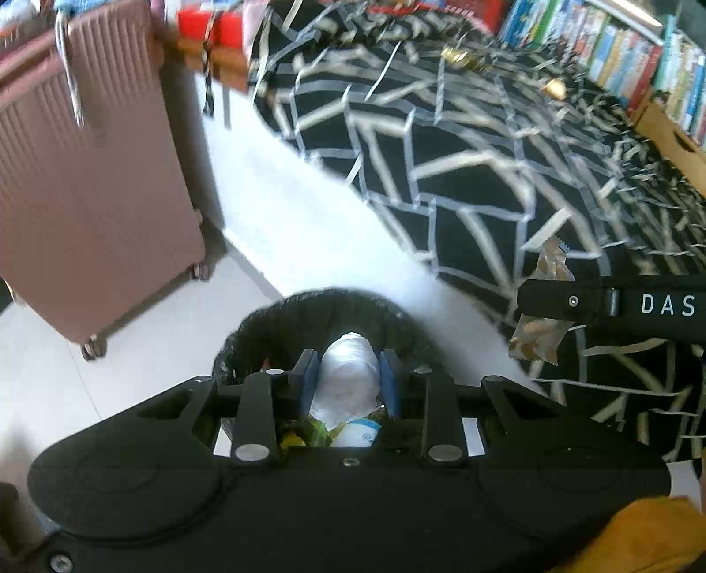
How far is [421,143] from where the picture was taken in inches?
10.08

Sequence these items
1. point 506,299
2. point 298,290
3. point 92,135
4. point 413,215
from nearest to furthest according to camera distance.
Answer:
point 506,299
point 413,215
point 92,135
point 298,290

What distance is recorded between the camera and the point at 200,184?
32.29 inches

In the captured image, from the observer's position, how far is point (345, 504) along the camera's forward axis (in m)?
0.046

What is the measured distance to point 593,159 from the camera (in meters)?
0.292

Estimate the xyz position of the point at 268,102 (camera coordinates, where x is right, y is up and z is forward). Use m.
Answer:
(-0.092, 0.195, 0.322)

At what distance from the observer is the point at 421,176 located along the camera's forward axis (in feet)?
0.893

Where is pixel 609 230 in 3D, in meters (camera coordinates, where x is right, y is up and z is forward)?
(0.221, 0.040, 0.216)

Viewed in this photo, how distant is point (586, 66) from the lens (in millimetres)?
484

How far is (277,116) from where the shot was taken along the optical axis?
0.339 m

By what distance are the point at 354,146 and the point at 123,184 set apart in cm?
50.8

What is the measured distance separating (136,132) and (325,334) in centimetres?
51.1

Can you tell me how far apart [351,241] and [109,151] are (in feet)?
1.575

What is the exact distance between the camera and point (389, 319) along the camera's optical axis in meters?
0.465

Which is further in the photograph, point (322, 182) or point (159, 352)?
point (159, 352)

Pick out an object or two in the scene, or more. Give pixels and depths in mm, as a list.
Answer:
- crumpled white tissue wad (348, 379): 132 mm
- pink suitcase (88, 185): 458 mm
- black bag (264, 330): 445 mm

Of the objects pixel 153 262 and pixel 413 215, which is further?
pixel 153 262

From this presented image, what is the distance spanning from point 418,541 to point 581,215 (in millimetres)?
270
